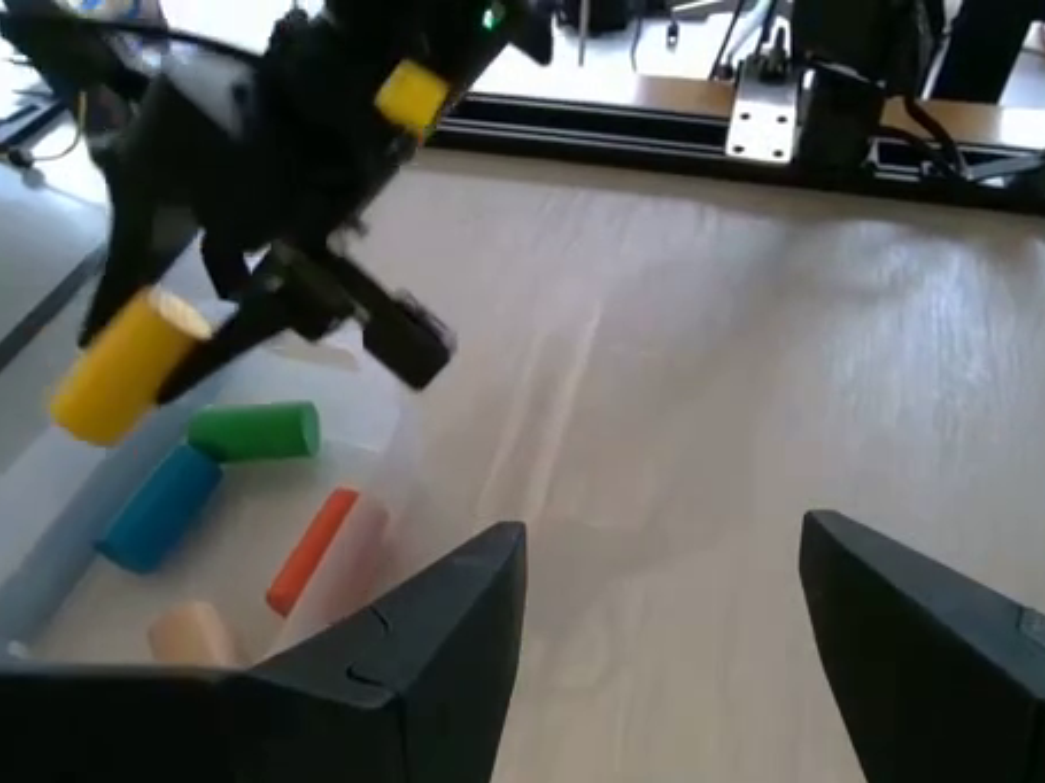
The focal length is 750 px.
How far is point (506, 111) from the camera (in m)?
0.644
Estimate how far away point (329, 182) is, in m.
0.266
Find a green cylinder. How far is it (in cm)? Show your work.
Pixel: (235, 432)
Endpoints: (187, 437), (317, 428)
Apparent span = √((317 - 187)² + (437 - 428)²) = 130 px
Actual span ≈ 6.5 cm
Distance = focal length × actual span / apparent span = 750 × 6.5 / 130 = 37.5 cm
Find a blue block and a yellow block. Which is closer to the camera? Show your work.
Blue block: at (159, 515), depth ≈ 35.5 cm
Yellow block: at (102, 400), depth ≈ 28.0 cm
Comparison: 28.0 < 35.5
Closer to the camera: yellow block
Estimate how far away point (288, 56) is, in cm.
25.1
